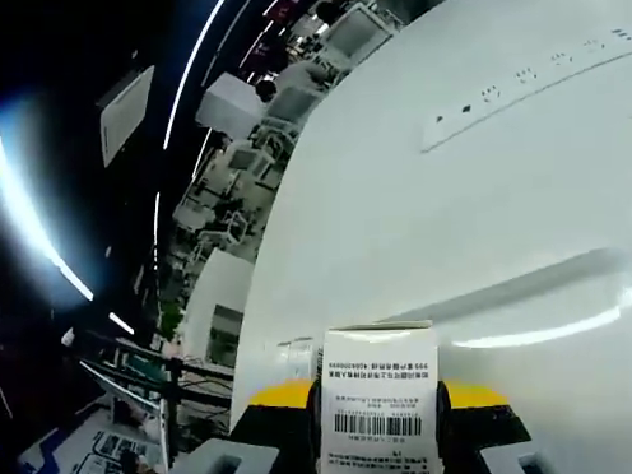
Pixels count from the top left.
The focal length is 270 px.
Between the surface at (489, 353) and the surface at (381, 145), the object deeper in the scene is the surface at (381, 145).
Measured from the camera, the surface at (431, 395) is 3.1 inches away.
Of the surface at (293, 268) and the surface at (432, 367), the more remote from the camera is the surface at (293, 268).
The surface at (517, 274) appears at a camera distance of 4.9 inches.
